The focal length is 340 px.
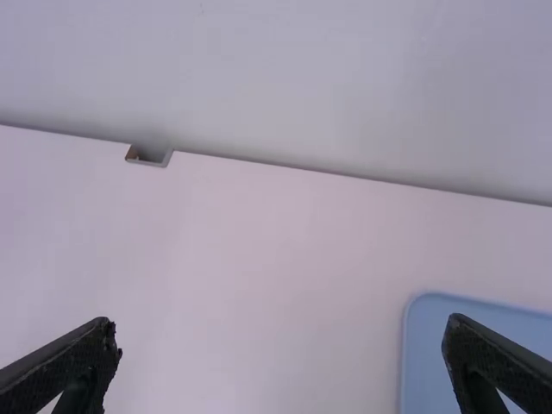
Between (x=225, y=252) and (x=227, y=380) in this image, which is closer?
(x=227, y=380)

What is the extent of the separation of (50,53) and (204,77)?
0.635 feet

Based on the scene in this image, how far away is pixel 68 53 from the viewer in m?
0.394

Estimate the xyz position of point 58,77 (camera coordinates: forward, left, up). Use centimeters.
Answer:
(43.3, 28.3, 17.3)

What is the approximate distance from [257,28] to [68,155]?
342mm

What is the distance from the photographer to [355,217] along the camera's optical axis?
42.5 centimetres

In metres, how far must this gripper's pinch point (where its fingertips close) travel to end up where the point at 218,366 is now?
0.287

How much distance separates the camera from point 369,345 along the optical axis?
0.352 m

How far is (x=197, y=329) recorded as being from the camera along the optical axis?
364mm

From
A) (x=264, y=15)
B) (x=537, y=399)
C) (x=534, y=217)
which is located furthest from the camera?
(x=534, y=217)

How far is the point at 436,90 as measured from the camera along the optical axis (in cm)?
33.3

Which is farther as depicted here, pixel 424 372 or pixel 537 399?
pixel 424 372

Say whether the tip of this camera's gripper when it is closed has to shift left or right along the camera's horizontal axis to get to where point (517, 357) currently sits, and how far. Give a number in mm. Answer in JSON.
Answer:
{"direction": "right", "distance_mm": 47}

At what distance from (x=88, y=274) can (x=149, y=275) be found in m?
0.074

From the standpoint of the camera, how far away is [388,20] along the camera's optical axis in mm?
284

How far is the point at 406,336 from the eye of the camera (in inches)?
13.75

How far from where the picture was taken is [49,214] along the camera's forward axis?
43.8 centimetres

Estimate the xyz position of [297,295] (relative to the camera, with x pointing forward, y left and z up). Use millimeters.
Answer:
(380, -22, -95)

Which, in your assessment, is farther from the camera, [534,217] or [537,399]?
[534,217]

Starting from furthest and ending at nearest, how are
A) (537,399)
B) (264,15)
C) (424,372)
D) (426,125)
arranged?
(426,125) → (424,372) → (264,15) → (537,399)

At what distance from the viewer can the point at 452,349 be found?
0.293 ft

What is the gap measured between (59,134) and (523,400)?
0.602 meters

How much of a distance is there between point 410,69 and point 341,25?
7.9cm

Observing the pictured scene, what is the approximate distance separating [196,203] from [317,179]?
16.4 centimetres

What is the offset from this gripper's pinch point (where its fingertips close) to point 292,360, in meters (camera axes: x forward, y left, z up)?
(0.252, -0.015, -0.119)

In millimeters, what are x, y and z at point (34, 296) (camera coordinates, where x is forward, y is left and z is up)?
(386, 280, -98)

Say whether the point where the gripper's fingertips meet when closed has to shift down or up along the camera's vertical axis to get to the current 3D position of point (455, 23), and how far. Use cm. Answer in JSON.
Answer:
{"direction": "up", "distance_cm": 18.9}
